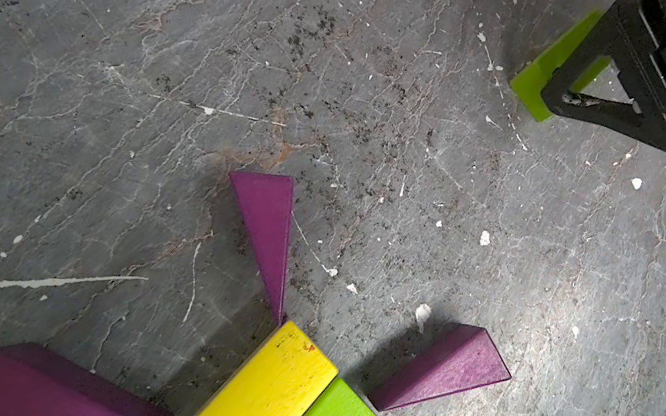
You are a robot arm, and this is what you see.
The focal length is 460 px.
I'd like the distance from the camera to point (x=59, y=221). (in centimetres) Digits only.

22.4

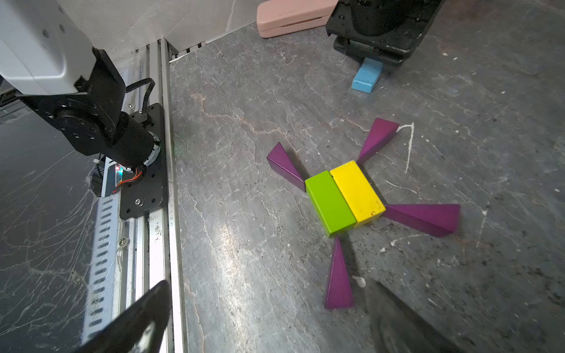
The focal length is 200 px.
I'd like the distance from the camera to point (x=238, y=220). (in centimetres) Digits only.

25.2

